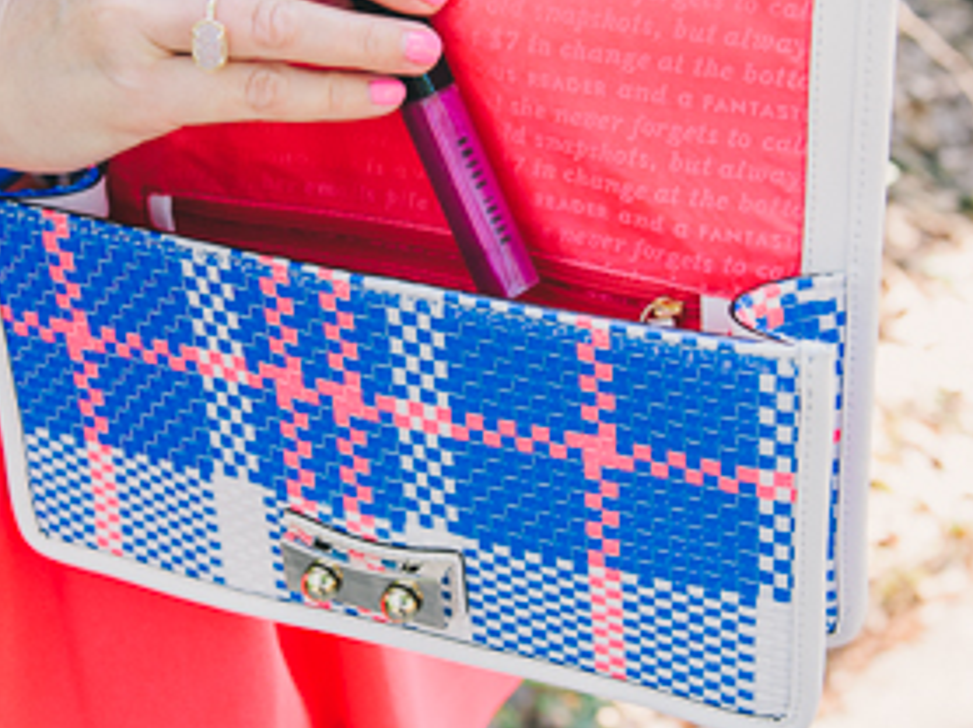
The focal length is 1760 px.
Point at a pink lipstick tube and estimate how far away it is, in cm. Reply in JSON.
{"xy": [463, 180], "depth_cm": 52.1}
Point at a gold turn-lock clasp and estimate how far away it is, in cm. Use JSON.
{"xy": [376, 575], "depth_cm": 56.9}
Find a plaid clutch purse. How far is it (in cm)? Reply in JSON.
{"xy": [631, 208], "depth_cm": 51.6}
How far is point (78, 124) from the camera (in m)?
0.499
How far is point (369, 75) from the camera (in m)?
0.507
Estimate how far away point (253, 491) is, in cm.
57.6
